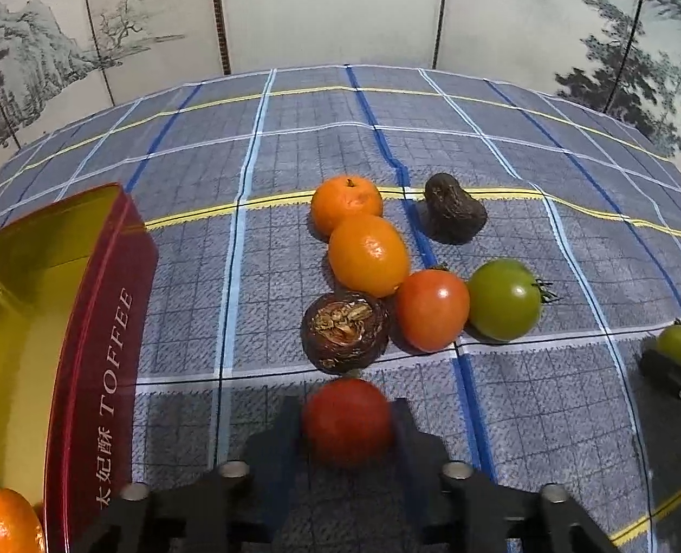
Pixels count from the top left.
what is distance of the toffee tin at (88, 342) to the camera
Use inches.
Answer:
around 4 inches
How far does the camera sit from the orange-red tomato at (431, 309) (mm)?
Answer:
around 121 millimeters
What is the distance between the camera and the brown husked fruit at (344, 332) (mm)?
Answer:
around 122 millimeters
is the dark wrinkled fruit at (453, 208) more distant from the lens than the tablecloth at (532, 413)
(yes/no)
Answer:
yes
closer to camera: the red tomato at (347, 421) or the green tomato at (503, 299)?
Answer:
the red tomato
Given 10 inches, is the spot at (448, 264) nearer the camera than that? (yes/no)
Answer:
yes
